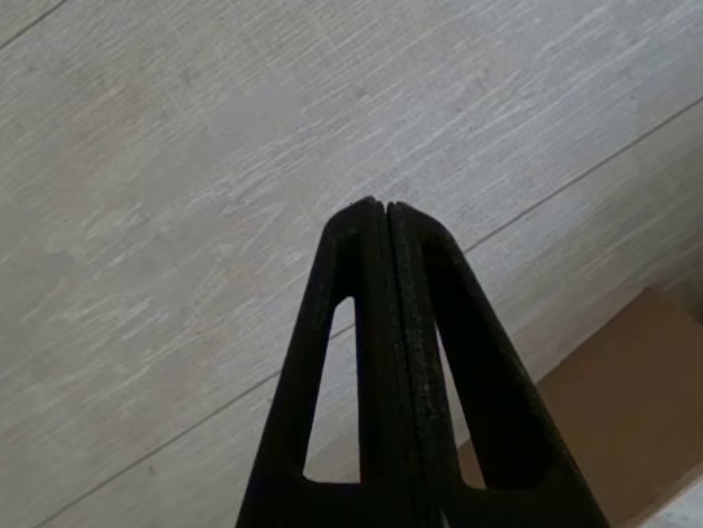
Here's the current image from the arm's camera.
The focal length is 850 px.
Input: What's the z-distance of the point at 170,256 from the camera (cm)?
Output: Roughly 41.3 cm.
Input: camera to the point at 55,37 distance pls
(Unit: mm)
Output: The camera is 377 mm from the point at 55,37.
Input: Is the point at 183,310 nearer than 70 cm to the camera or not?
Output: Yep.
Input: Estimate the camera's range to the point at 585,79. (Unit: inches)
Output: It's about 15.9 in away.
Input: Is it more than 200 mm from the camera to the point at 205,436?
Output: Yep.
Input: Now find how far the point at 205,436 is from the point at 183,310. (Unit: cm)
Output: Close to 7.2 cm.
